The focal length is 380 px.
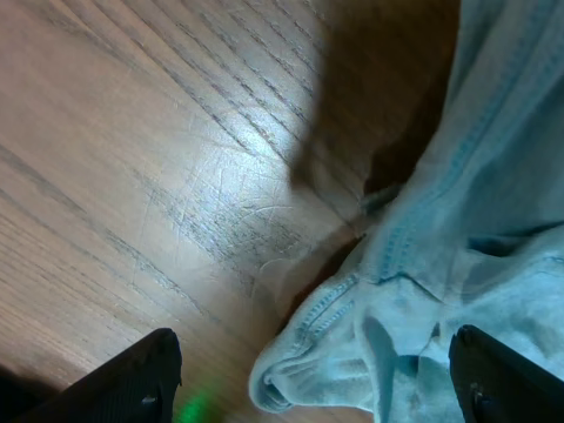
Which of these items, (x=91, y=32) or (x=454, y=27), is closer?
(x=454, y=27)

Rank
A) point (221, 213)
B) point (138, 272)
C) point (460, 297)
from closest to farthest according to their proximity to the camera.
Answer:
1. point (460, 297)
2. point (221, 213)
3. point (138, 272)

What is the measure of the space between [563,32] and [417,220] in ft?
0.216

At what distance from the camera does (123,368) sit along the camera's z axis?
7.4 cm

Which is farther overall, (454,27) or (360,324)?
(360,324)

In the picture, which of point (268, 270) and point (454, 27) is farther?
point (268, 270)

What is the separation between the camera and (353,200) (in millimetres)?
139

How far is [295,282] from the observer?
0.529ft

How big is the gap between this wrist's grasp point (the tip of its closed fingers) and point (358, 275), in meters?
0.046

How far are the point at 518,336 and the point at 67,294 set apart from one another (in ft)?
0.660

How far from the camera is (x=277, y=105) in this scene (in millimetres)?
130

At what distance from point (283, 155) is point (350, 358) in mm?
90

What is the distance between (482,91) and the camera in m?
0.104

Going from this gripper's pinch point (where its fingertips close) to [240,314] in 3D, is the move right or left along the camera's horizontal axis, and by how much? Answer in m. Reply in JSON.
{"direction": "left", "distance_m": 0.026}

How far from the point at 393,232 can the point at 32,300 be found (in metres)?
0.180

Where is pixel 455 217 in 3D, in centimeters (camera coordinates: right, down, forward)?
(5.9, 0.2, 12.4)

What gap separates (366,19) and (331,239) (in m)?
0.077

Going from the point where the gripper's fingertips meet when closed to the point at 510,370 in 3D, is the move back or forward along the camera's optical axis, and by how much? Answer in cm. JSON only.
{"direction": "back", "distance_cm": 2.8}

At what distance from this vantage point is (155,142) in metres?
0.146

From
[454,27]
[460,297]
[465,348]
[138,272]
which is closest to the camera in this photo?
[465,348]

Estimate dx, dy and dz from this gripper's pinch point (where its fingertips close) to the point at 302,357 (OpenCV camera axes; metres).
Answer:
(0.001, 0.028, 0.065)

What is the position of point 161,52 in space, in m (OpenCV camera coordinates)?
(-0.040, -0.053, 0.130)

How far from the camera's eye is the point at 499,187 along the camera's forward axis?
0.389 ft

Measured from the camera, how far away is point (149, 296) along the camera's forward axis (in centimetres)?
18.1

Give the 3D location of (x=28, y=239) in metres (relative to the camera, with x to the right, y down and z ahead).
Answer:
(-0.113, 0.012, 0.180)

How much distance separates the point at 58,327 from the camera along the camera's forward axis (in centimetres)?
20.4

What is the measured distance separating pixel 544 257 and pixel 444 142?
0.176ft
